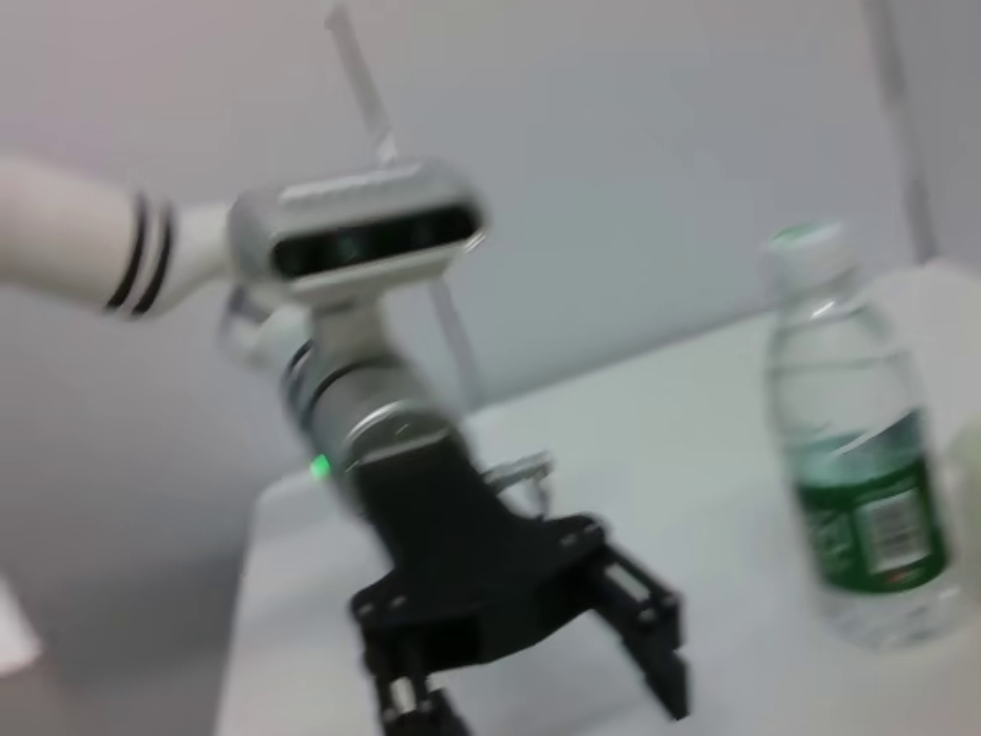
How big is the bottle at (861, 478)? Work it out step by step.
Actual size ≈ 17.8 cm
Opposite edges: (806, 227), (898, 644)
Size in pixels = √((898 - 806)² + (644 - 227)²) = 427 px
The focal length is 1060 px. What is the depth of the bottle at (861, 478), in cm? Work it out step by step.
Depth = focal length · actual size / size in pixels = 1060 · 17.8 / 427 = 44.2 cm
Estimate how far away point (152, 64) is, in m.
0.78
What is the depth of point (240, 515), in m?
0.88
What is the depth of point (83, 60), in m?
0.77
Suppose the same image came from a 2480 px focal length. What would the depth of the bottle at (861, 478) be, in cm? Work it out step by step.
Depth = focal length · actual size / size in pixels = 2480 · 17.8 / 427 = 103.4 cm
